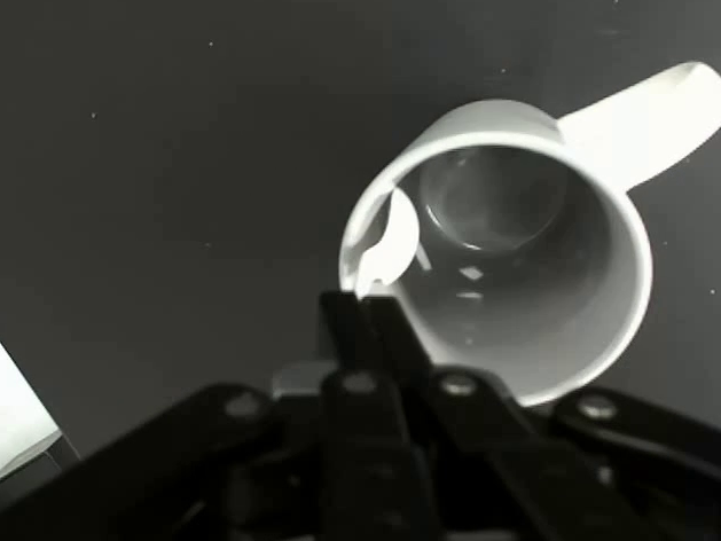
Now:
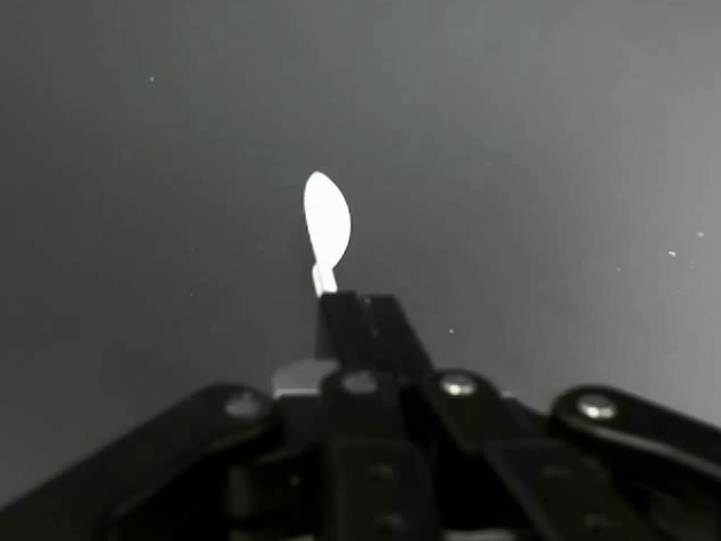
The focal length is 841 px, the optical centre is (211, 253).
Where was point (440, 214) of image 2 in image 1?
out of view
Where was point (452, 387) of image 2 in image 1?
on the gripper
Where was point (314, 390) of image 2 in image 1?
on the gripper
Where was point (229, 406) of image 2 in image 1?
on the gripper
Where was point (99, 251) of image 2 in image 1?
out of view
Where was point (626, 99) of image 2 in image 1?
out of view
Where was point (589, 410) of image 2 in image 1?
on the gripper
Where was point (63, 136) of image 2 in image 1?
out of view
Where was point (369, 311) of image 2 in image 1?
on the gripper
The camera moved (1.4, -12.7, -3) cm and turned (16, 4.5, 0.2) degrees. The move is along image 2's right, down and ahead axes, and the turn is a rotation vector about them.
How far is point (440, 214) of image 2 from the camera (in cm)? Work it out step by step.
Match in image 1: out of view, so can't triangulate
Estimated depth ≈ 37.6 cm
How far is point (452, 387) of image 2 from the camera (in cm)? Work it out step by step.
Match in image 1: it moves with the camera, so can't triangulate
Estimated depth ≈ 12.7 cm
